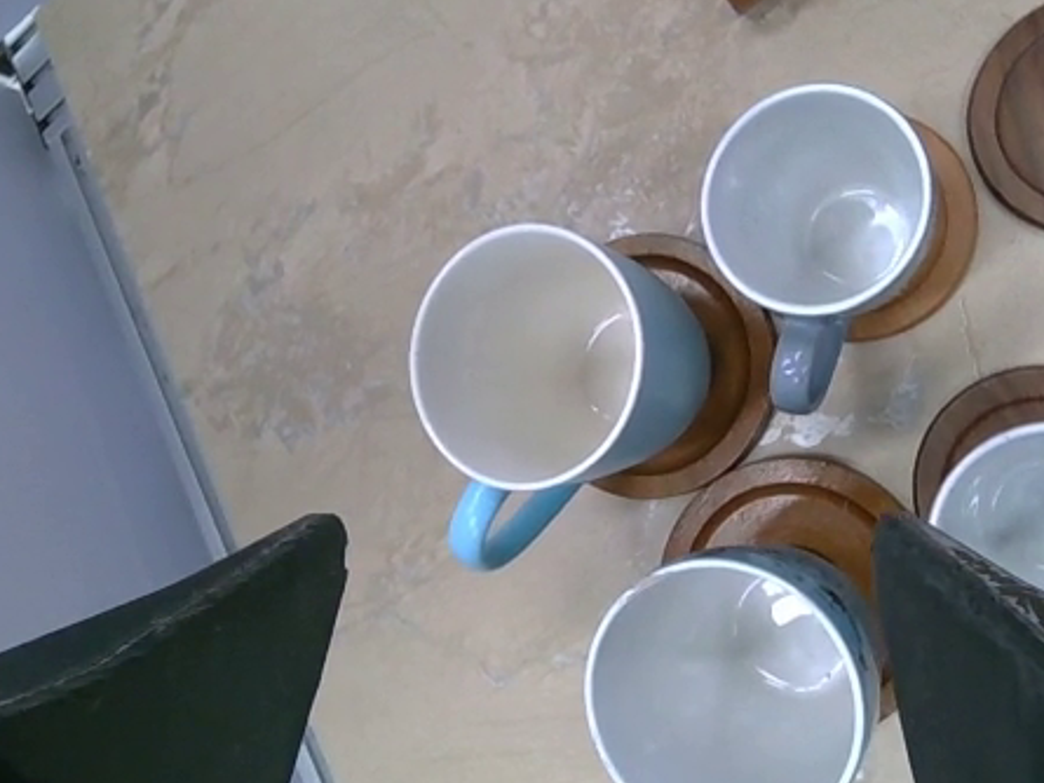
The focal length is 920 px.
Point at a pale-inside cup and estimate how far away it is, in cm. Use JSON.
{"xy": [726, 709], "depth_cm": 32.5}
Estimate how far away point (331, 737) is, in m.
0.44
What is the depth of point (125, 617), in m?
0.10
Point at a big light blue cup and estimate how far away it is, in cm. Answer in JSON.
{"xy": [559, 364], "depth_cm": 36.7}
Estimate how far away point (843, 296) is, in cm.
28.8
